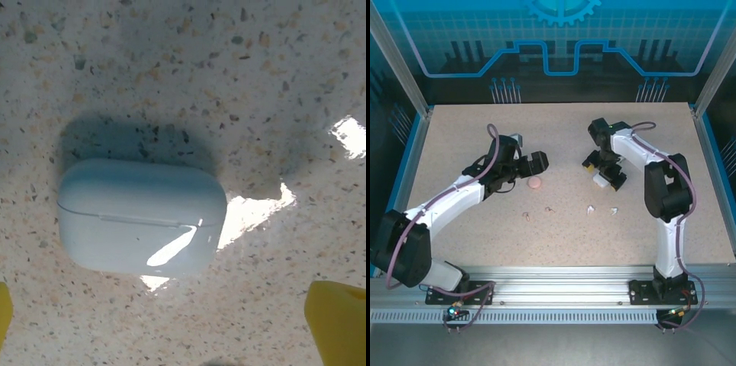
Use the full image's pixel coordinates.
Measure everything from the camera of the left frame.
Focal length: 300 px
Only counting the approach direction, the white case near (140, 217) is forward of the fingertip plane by 0.7 in.
